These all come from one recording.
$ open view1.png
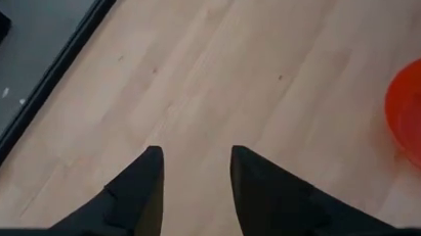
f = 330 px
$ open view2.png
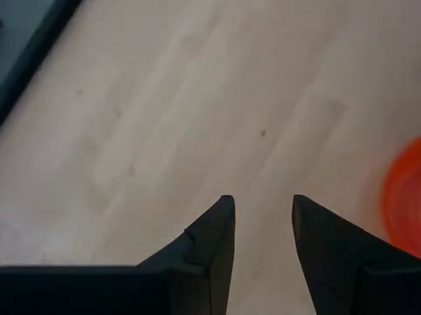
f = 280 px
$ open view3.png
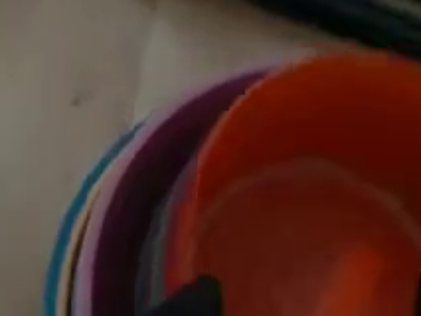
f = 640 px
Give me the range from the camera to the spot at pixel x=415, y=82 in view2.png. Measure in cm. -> 24.0
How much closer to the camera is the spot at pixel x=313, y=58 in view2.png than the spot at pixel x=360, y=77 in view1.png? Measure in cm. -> 10.0
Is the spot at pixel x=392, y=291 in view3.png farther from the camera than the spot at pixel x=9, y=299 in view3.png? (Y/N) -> N
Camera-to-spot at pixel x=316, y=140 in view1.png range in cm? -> 37.1
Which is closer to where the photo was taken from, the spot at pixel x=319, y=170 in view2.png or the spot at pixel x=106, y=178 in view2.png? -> spot at pixel x=319, y=170 in view2.png
